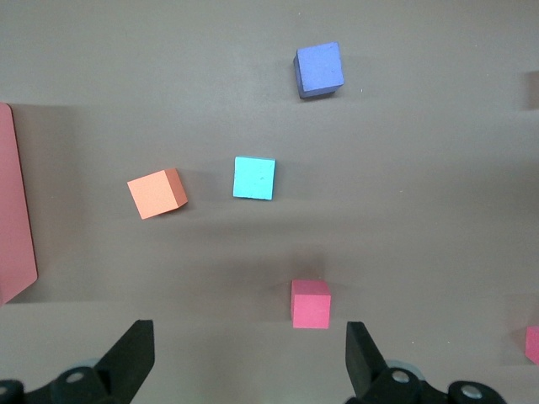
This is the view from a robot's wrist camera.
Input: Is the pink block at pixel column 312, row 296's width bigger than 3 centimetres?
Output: yep
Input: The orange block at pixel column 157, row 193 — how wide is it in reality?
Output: 7.5 centimetres
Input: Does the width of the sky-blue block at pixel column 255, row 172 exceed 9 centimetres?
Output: nope
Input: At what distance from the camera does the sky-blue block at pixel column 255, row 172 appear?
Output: 48.1 centimetres
